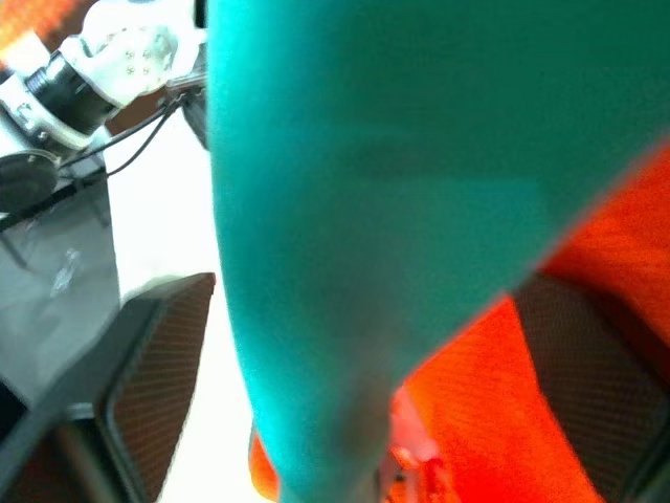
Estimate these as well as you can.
1. How far apart are the spot at pixel (503,73) and the spot at pixel (135,388) in real space, point to point? Roughly is fine.
7 centimeters
2. What's the depth to the spot at pixel (538,359)? Roughly is fine.
9 centimeters
3. the camera and the spot at pixel (379,450) less than 21 centimeters apart?
yes
